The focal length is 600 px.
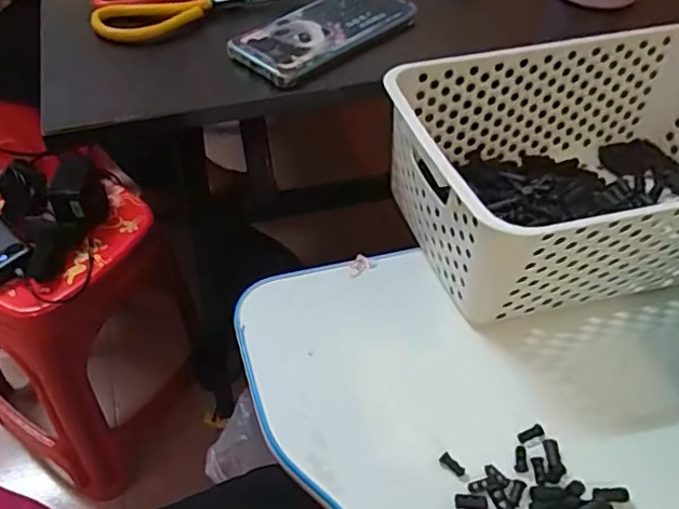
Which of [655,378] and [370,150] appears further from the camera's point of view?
[370,150]

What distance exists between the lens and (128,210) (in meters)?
0.823

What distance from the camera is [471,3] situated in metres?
0.698

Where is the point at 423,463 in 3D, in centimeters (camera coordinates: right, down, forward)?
(5.1, 13.4, 38.7)

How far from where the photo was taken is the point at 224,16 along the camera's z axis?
575mm

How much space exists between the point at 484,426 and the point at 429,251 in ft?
0.477

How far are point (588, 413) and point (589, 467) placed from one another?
0.043 metres

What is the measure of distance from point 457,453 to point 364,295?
0.142 metres

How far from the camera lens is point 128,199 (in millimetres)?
862

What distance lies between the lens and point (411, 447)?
39.5 centimetres

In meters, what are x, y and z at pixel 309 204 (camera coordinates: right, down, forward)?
(-0.043, -0.061, 0.773)

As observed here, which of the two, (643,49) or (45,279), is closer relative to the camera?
(643,49)

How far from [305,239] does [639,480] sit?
499 millimetres

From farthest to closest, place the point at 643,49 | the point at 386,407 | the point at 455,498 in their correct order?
the point at 643,49
the point at 386,407
the point at 455,498

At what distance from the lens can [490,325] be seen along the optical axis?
46.9cm

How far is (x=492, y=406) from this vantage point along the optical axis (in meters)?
0.418

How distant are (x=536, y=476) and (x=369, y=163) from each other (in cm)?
43.4

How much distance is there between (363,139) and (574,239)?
0.356 metres

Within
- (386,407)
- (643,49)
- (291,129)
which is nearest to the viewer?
(386,407)

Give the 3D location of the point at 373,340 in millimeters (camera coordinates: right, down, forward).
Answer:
(22, 66, 454)

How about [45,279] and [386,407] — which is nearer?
[386,407]

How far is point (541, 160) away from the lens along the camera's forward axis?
1.972 ft

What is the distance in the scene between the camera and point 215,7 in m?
0.575
